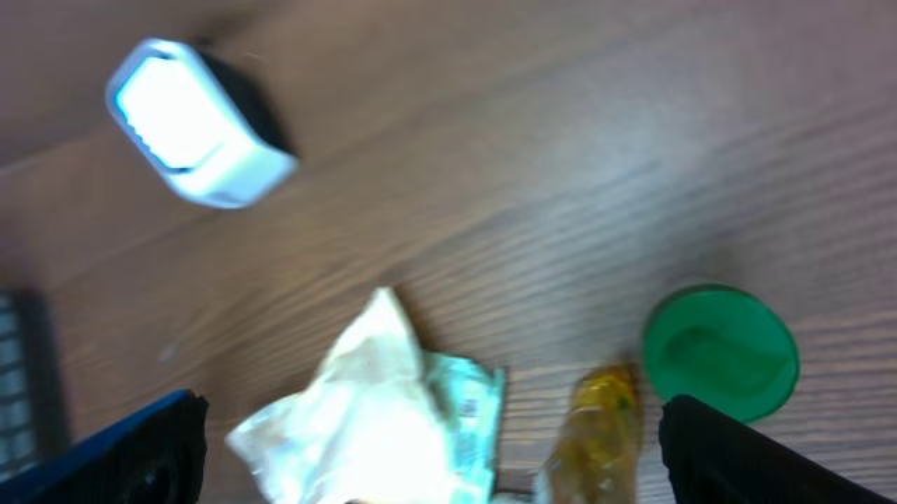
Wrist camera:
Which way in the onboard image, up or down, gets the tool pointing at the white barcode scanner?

up

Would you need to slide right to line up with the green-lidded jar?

Yep.

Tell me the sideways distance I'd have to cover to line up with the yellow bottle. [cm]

right 6.8

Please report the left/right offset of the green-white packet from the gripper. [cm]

right 1.4

